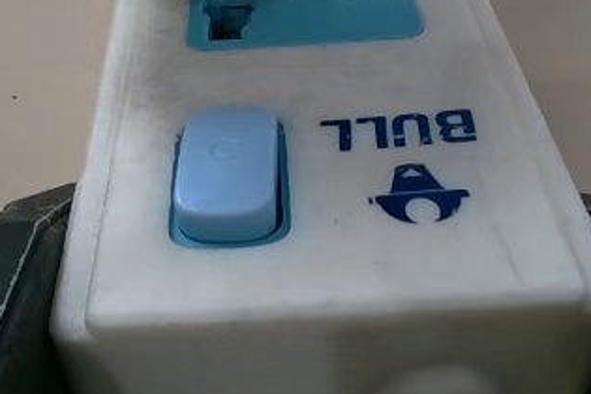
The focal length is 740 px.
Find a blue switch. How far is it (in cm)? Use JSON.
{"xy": [226, 203], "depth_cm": 7.3}
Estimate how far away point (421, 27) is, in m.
0.098
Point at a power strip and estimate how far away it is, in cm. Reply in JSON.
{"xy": [331, 241], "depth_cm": 7.3}
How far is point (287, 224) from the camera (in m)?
0.075
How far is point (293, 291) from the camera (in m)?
0.069
